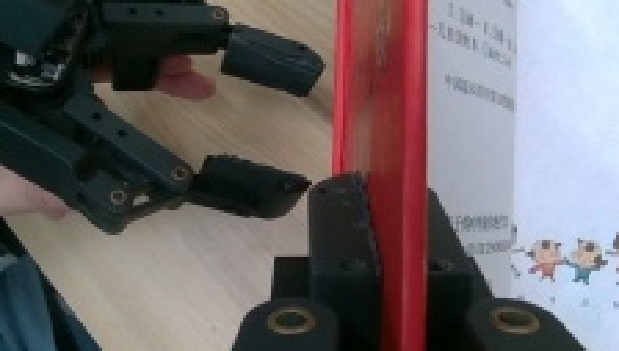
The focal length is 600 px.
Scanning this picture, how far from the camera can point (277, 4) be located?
0.993 ft

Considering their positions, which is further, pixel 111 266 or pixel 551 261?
pixel 111 266

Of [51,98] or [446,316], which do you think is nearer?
[446,316]

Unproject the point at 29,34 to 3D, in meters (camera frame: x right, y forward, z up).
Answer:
(-0.082, 0.178, 0.041)

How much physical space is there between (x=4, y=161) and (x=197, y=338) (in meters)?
0.15

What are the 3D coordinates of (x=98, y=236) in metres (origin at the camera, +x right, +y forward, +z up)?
(-0.119, 0.338, -0.034)

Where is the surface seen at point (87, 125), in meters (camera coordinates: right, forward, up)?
(-0.072, 0.196, 0.016)

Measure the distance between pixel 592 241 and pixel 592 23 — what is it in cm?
8.9

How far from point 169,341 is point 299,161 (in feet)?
0.39

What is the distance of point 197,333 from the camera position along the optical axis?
1.016 feet

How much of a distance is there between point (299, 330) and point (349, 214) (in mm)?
31

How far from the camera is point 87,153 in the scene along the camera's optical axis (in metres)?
0.19

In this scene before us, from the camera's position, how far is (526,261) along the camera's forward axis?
0.25 m

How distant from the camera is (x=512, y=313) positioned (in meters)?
0.07

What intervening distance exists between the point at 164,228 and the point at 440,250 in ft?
0.85

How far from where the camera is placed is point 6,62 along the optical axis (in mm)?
192

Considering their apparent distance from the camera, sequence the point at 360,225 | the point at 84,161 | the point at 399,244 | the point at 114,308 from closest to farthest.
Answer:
the point at 399,244 < the point at 360,225 < the point at 84,161 < the point at 114,308

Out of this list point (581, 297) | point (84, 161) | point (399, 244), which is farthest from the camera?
point (581, 297)

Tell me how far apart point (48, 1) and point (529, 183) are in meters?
0.19

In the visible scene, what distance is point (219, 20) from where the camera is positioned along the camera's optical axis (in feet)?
0.77

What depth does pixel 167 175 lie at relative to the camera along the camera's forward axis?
0.644ft

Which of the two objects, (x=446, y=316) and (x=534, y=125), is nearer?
(x=446, y=316)

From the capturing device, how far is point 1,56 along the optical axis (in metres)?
0.19
